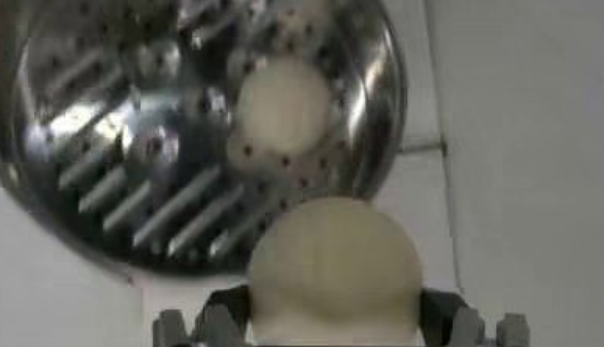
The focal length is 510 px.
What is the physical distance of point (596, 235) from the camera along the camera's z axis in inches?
23.94

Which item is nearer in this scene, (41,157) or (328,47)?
(41,157)

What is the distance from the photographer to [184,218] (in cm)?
39.5

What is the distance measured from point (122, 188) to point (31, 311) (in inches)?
7.58

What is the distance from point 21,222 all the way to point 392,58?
15.28 inches

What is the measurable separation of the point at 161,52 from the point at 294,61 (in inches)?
4.45

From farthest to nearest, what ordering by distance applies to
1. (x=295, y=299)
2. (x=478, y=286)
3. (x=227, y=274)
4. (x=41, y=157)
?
(x=478, y=286)
(x=41, y=157)
(x=227, y=274)
(x=295, y=299)

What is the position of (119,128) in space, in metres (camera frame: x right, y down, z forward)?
(-0.144, -0.035, 0.404)

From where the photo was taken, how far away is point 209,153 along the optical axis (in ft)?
1.353

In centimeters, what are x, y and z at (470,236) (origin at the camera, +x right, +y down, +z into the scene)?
(19.1, 7.2, 57.7)

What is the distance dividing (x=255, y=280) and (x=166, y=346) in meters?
0.081

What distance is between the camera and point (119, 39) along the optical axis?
423 millimetres

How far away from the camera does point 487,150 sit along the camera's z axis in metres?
0.605

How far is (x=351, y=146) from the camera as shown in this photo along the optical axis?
42.4 centimetres

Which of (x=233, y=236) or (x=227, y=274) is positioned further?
(x=233, y=236)

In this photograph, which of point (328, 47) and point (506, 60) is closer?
point (328, 47)

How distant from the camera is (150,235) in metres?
0.386

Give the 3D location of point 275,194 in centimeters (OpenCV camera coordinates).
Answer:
(-2.2, 1.7, 41.4)

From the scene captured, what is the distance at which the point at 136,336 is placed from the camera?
49.7 cm

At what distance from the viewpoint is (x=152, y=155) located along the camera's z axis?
1.322 feet

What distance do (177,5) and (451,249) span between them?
0.395 metres

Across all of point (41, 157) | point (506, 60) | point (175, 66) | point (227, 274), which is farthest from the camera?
point (506, 60)

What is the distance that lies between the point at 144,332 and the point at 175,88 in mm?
243
